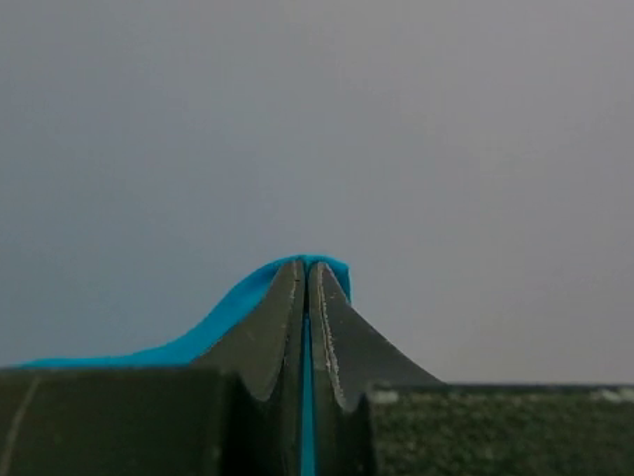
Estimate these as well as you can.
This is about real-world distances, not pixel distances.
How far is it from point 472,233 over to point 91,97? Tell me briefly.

Around 32.2 centimetres.

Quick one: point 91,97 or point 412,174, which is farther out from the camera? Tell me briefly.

Point 412,174, by depth.

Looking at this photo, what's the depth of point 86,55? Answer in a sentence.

It's about 36.9 centimetres away.

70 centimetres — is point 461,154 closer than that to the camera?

Yes.

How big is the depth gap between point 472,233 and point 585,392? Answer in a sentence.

It's 44.2 centimetres farther away.

